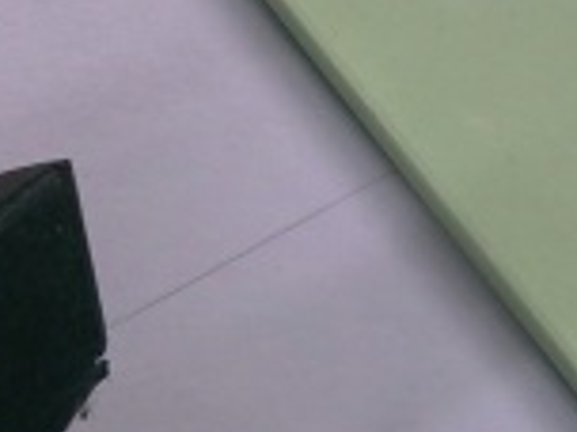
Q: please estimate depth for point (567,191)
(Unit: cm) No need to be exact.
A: I'd say 20 cm.
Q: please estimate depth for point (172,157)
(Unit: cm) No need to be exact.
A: I'd say 20 cm.
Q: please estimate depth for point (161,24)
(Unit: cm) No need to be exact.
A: I'd say 22 cm.
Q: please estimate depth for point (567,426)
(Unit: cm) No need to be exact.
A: I'd say 17 cm.
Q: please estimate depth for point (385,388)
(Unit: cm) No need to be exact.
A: I'd say 18 cm.
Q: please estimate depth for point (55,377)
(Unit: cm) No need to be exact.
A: I'd say 9 cm.
